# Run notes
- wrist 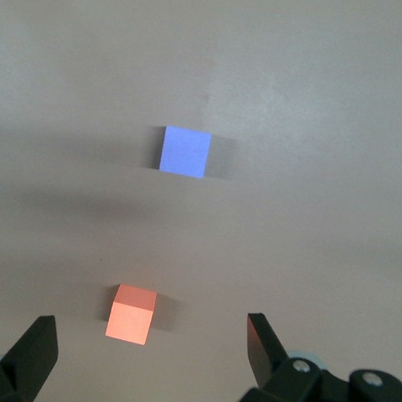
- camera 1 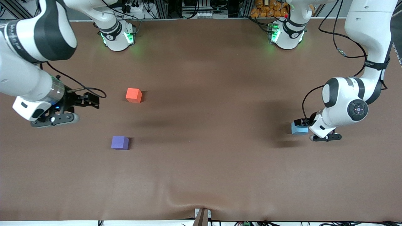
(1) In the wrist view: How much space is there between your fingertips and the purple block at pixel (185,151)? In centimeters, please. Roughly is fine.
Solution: 29
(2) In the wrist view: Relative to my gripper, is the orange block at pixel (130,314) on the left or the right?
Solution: left
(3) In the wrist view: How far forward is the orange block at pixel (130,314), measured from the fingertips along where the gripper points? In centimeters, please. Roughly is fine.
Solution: 30
